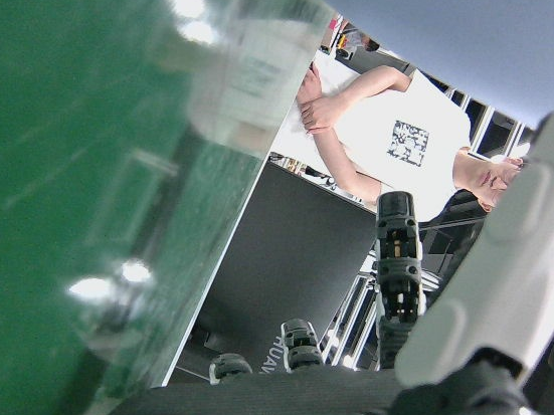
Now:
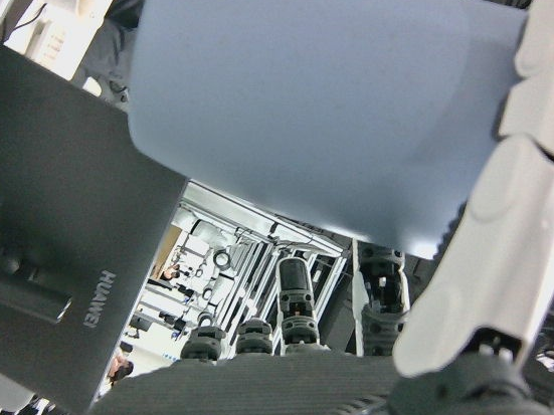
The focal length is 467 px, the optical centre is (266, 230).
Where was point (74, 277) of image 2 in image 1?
[246, 341]
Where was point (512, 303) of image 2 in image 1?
moved
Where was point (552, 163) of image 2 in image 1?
moved
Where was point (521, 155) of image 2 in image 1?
moved
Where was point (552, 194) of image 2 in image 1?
moved
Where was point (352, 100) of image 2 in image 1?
out of view
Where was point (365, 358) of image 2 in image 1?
on the gripper
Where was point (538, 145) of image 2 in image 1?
moved
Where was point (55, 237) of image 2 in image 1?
[229, 302]
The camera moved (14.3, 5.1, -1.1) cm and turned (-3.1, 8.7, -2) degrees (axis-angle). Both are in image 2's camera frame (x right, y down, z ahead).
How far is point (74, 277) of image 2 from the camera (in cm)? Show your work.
Same point in image 1: (246, 341)
Lens distortion: small
Corrected for the turn = (246, 341) rotated by (3.1, -8.7, 2) degrees = (171, 314)
Shift in x = 171 - 74 = 97 px
Pixels from centre = 171 - 266 = -95 px
Depth = (focal length * move right - pixels from centre * move ahead) / shift = (467 * 14.3 - (-95) * (-1.1)) / 97 = (6678.1 - 104.5) / 97 = 6573.6 / 97 = 67.8 cm
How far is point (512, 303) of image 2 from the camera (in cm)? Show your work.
Same point in image 1: it moved, so can't triangulate
Depth by eye: about 7.0 cm
